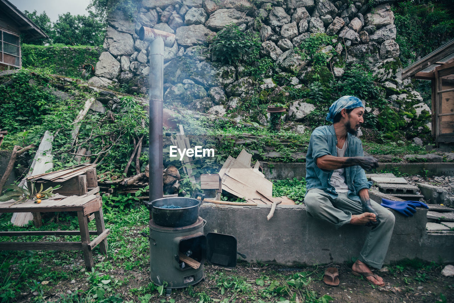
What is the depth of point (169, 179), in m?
4.961
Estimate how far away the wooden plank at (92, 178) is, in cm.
443.8
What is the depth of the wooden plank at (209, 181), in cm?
409.0
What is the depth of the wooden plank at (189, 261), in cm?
252.5
